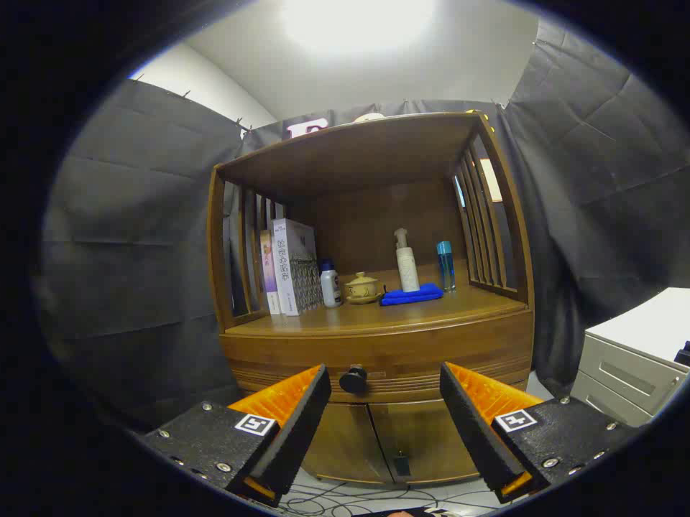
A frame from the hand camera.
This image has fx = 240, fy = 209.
Comparing how far the surface at <372, 147> and the surface at <510, 145> are from the camera, the farther is the surface at <510, 145>.
Comparing how far the surface at <238, 360> and the surface at <491, 413> are from the camera, the farther is the surface at <238, 360>.
Comparing how far the surface at <563, 358> and the surface at <492, 247> are from the camera, the farther is the surface at <563, 358>.
